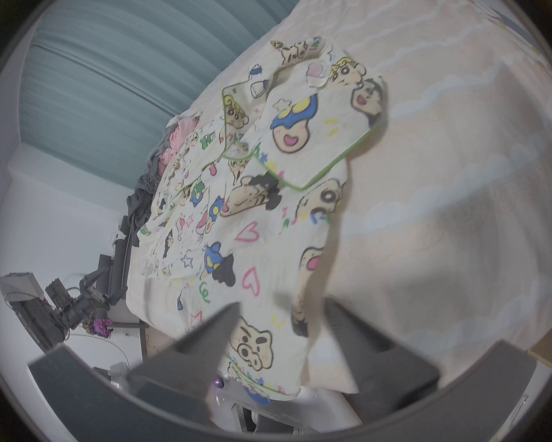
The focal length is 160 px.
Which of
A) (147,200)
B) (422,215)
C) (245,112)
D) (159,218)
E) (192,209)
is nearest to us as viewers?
(422,215)

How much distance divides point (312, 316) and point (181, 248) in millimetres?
238

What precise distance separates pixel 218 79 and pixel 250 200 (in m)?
1.035

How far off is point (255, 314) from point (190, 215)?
20.9 cm

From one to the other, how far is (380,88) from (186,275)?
30.5cm

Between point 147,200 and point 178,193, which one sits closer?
point 178,193

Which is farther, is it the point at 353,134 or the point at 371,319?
the point at 353,134

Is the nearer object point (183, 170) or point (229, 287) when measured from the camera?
point (229, 287)

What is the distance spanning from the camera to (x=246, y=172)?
13.5cm

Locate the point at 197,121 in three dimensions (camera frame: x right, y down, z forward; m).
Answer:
(-0.301, -0.379, 0.508)

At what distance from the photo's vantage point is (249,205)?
138 mm

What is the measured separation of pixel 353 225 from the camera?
9.2 centimetres

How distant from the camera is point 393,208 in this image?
80mm

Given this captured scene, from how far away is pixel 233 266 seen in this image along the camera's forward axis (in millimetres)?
136

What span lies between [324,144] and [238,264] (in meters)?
0.117

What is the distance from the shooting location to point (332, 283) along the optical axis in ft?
0.295

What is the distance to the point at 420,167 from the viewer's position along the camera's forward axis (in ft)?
0.241

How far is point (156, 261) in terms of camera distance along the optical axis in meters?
0.336

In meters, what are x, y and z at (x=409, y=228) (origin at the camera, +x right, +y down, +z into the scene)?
(0.075, 0.004, 0.072)

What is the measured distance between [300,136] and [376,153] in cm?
5.6

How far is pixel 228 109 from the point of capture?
18.5 cm

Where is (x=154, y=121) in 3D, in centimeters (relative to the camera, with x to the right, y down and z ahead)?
(-125.7, -103.2, 121.6)

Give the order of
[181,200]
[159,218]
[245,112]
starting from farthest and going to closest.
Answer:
[159,218], [181,200], [245,112]
